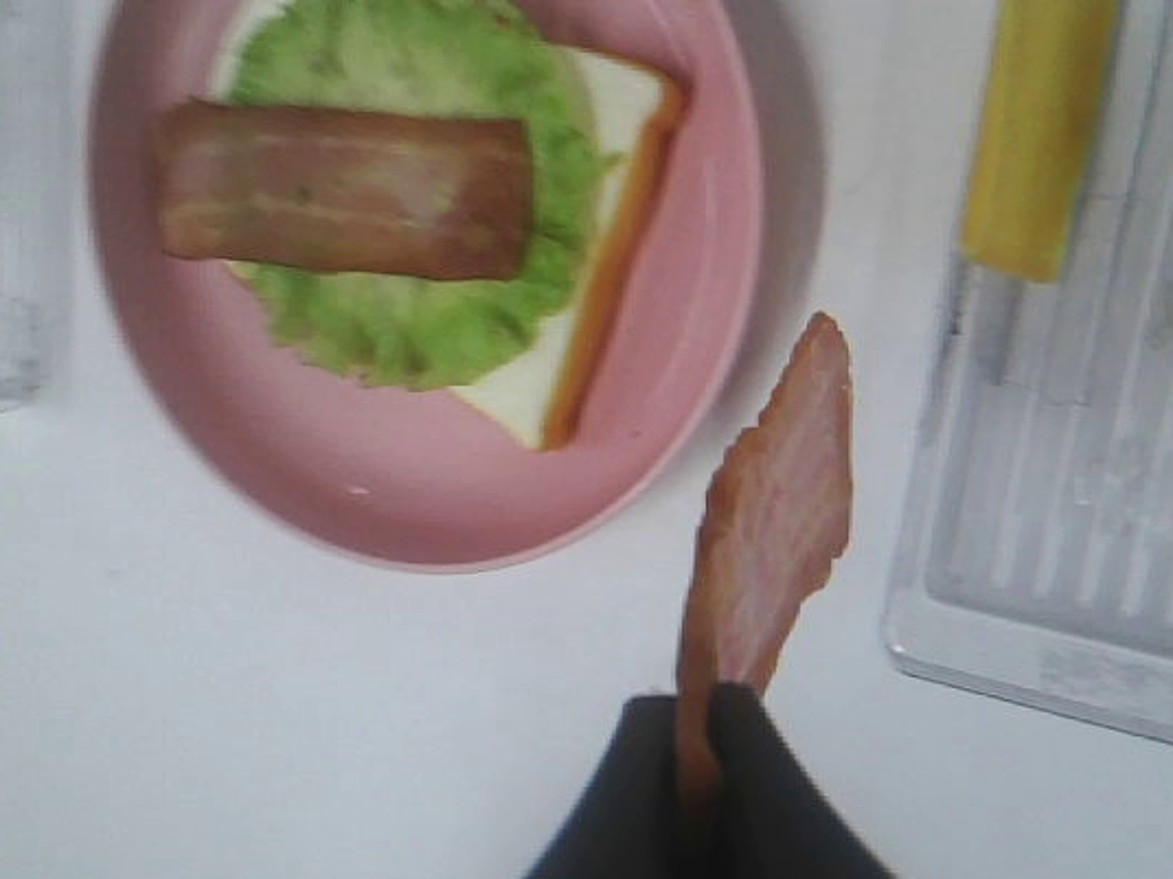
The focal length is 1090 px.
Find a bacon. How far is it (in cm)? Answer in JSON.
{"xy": [308, 187], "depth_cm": 30.5}
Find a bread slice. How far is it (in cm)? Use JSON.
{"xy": [531, 395], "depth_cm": 30.4}
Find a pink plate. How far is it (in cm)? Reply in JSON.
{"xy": [400, 476], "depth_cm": 33.8}
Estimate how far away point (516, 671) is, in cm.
34.6
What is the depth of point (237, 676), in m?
0.375
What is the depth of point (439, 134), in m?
0.292
